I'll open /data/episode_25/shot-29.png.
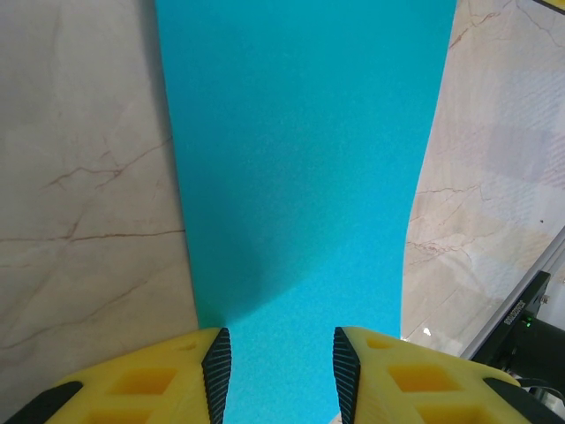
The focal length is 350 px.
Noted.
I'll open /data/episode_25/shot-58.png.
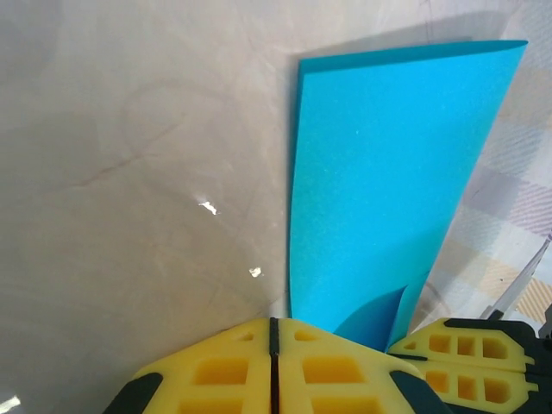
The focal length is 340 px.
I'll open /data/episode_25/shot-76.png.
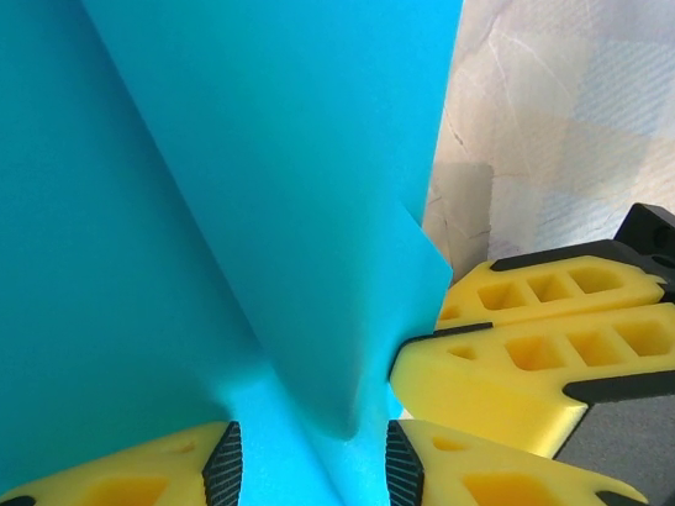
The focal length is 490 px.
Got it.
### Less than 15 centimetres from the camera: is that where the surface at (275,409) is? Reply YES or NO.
YES

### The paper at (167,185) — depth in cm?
6.4

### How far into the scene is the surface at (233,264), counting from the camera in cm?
7.4

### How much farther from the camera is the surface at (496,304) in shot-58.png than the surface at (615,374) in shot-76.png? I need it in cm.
34.0

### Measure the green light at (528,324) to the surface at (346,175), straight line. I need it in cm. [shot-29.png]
36.4

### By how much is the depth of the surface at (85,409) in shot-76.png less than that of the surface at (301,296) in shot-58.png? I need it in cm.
3.1

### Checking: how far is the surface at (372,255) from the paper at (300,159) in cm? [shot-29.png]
5.9

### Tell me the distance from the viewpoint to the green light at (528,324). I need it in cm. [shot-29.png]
35.2

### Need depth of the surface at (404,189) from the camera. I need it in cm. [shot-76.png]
9.8

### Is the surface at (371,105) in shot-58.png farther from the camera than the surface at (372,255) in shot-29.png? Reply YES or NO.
NO

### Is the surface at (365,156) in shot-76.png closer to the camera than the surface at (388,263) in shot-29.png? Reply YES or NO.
YES

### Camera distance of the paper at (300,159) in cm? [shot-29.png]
9.1

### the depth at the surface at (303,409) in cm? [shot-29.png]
13.5

